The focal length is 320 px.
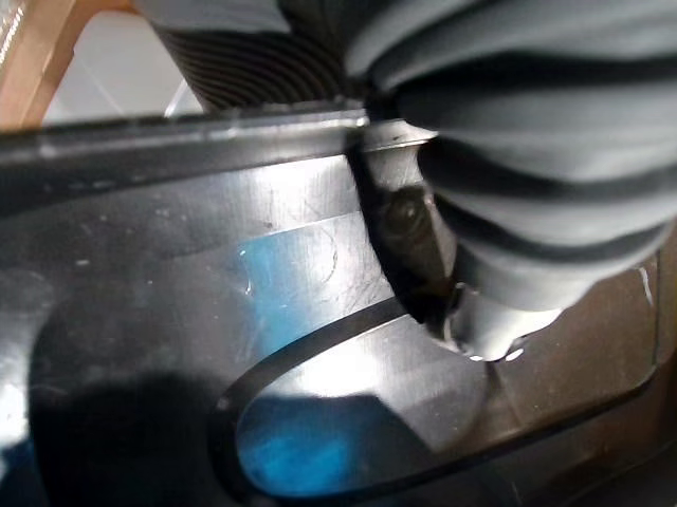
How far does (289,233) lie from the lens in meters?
0.077

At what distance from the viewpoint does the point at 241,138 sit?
61 mm

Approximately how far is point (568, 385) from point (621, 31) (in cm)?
13.6

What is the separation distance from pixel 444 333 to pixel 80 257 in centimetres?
9.2

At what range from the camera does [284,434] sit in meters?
0.090

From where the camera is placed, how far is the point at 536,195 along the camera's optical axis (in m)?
0.050

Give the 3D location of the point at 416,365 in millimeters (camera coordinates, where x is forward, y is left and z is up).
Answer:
(101, -22, -33)

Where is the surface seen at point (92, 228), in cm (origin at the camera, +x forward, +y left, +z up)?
(6.2, 4.9, 0.7)

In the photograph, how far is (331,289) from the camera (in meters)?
0.085

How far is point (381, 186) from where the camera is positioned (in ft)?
0.268

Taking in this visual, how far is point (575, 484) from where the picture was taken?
0.144 metres

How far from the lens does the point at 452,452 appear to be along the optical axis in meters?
0.117

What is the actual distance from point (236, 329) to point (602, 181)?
0.076 metres

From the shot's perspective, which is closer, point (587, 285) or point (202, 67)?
point (587, 285)

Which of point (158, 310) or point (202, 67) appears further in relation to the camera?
point (202, 67)

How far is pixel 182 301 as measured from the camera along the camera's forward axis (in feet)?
0.234

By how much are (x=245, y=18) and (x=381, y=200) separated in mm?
70

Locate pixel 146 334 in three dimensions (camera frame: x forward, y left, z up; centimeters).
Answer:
(7.0, 4.4, -1.6)

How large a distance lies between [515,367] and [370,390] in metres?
0.059

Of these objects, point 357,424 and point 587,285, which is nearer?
point 587,285

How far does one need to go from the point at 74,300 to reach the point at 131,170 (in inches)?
1.14
